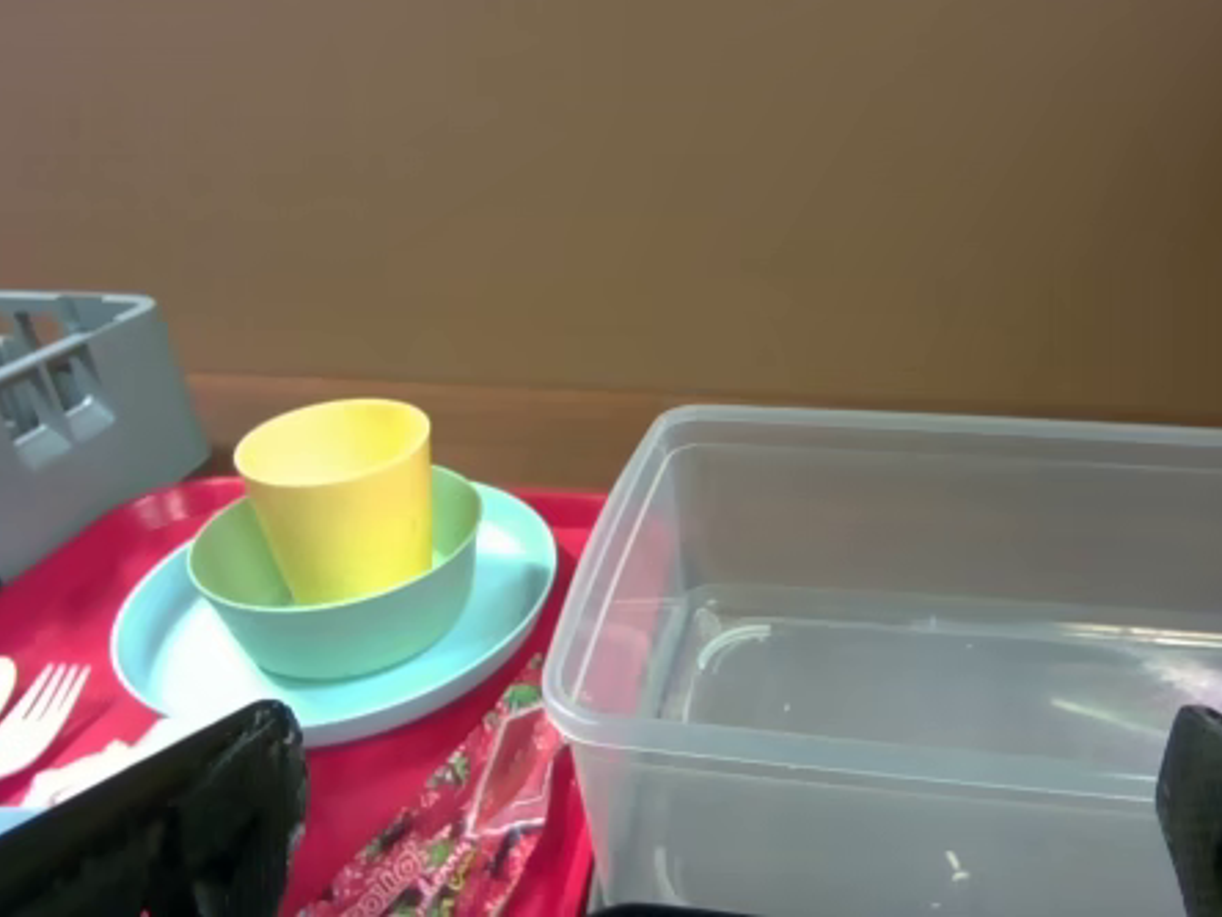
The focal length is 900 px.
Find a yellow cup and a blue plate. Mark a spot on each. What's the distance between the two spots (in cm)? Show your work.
Yellow cup: at (370, 508), depth: about 34.3 cm
Blue plate: at (180, 665), depth: about 36.5 cm
Offset across the image: about 11.1 cm
Depth offset = 36.5 - 34.3 = 2.2 cm
Distance = sqrt(offset across the image^2 + depth offset^2) = sqrt(11.1^2 + 2.2^2) = 11.3 cm
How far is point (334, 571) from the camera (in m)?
0.35
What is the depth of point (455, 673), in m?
0.35
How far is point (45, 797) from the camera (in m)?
0.30
